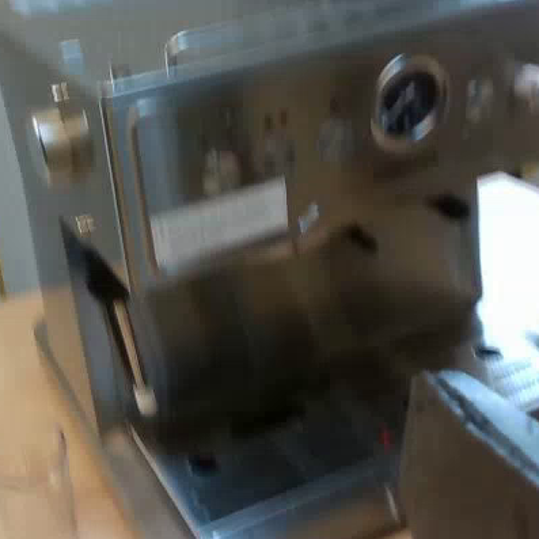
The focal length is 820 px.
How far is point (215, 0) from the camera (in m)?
0.473
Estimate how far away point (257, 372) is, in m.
0.579
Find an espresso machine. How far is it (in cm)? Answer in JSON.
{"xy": [259, 132], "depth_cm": 37.4}
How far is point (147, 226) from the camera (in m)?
0.371
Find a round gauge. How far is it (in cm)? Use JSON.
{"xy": [410, 87], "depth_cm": 39.9}
